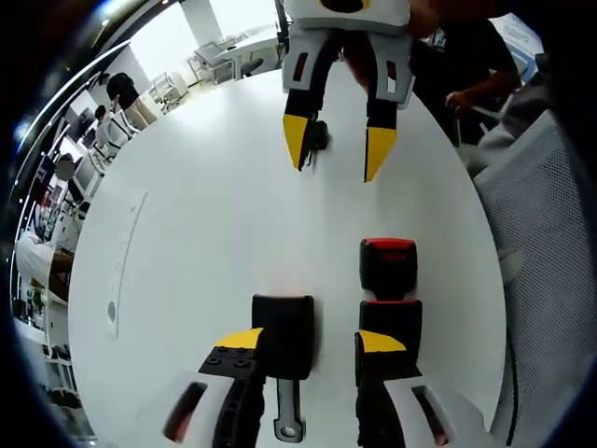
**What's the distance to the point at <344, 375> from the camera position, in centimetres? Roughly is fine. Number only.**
14

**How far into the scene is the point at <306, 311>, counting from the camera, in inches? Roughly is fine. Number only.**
6

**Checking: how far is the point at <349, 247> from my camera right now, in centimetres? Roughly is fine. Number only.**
18

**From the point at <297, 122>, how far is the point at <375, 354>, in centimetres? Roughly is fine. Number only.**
16

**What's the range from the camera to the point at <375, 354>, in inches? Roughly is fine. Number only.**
3

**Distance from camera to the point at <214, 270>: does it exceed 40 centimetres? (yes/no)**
no

